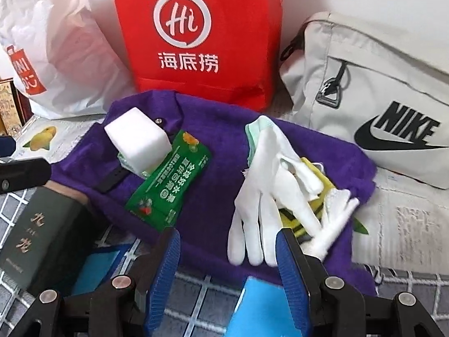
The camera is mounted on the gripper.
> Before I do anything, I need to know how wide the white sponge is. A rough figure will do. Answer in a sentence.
A grasp on the white sponge requires a jaw opening of about 2 inches.
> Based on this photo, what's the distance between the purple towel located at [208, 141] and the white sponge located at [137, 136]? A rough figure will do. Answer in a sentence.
The distance from the purple towel to the white sponge is 4 inches.
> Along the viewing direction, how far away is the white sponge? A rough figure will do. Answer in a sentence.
In camera coordinates, the white sponge has a depth of 11 inches.
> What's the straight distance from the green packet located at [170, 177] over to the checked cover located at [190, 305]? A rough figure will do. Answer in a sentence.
The green packet and the checked cover are 6 inches apart.
